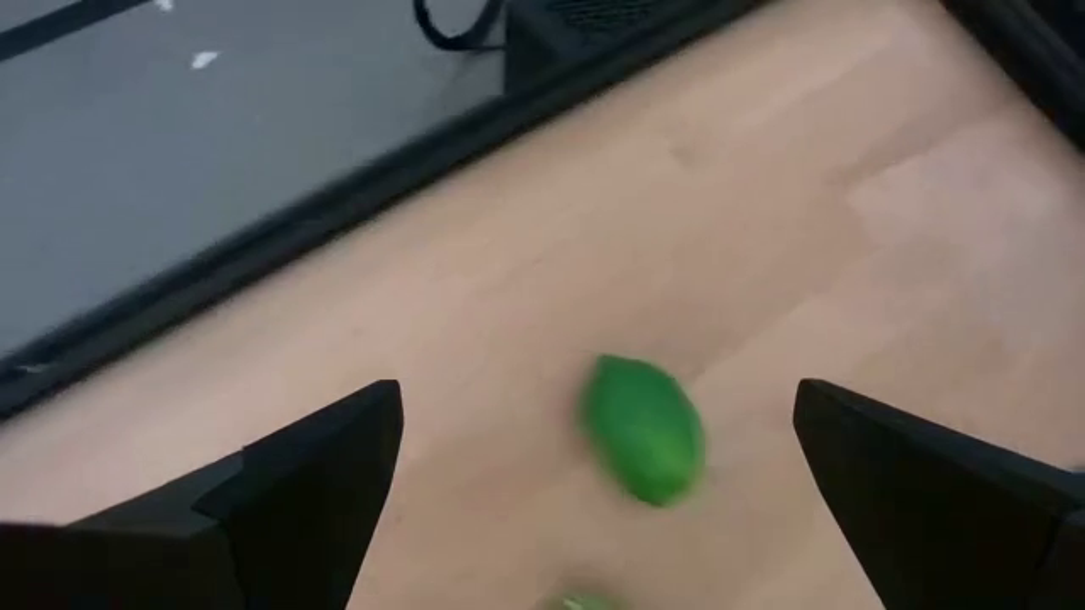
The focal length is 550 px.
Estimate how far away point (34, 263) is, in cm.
25.0
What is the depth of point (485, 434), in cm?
25.8
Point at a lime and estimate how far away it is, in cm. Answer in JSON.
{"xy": [645, 429], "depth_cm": 22.3}
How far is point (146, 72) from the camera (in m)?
0.283
